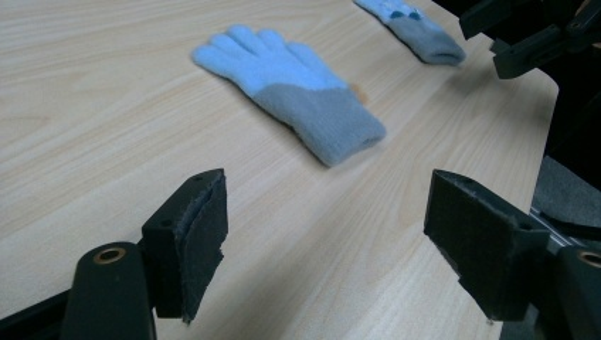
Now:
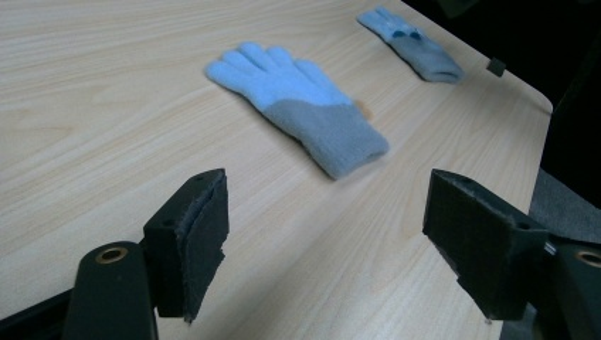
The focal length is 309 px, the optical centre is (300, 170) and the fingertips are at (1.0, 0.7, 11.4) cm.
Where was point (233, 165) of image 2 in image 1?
[220, 153]
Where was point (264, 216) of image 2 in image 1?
[253, 206]
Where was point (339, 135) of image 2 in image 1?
[332, 121]
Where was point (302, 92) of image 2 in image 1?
[294, 77]
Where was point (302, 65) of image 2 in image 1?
[295, 49]
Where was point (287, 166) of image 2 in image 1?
[278, 153]
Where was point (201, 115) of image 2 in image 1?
[188, 102]
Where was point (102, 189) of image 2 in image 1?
[81, 181]
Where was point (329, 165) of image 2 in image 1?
[322, 151]
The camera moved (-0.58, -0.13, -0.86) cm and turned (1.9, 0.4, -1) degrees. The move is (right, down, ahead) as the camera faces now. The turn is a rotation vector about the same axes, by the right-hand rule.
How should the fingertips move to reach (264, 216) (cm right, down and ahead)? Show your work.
Same point in image 1: (253, 206)
Lens distortion: small
Corrected for the turn = (253, 206) rotated by (-1.9, -0.4, 1) degrees = (250, 216)
Disparity in x = 250 - 264 = -14 px
Pixels from centre = 250 - 300 = -50 px
Depth = (focal length * move right - pixels from centre * move ahead) / disparity = (309 * (-0.58) - (-50) * (-0.86)) / (-14) = (-179.22 - 43) / (-14) = -222.22 / (-14) = 15.9 cm
Right of the camera = (x - centre x) * depth / focal length = (264 - 300) * 15.9 / 309 = -1.9 cm
Down from the camera = (y - centre y) * depth / focal length = (216 - 170) * 15.9 / 309 = 2.4 cm
Offset = (right, down, depth) - fingertips = (-1.9, 2.4, 15.9) - (1.0, 0.7, 11.4) = (-2.9, 1.7, 4.5) cm
Is that point where the fingertips would close? no
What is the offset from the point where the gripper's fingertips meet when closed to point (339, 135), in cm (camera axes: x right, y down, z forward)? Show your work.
Same point in image 1: (332, 121)
Lens distortion: small
Corrected for the turn = (332, 121) rotated by (-1.9, -0.4, 1) degrees = (330, 132)
Disparity in x = 330 - 339 = -9 px, too small to triangulate
Depth: about 19.5 cm
Right of the camera = (x - centre x) * depth / focal length = (339 - 300) * 19.5 / 309 = 2.5 cm
Down from the camera = (y - centre y) * depth / focal length = (135 - 170) * 19.5 / 309 = -2.2 cm
Offset = (right, down, depth) - fingertips = (2.5, -2.2, 19.5) - (1.0, 0.7, 11.4) = (1.5, -2.9, 8.1) cm
Is that point where the fingertips would close? no
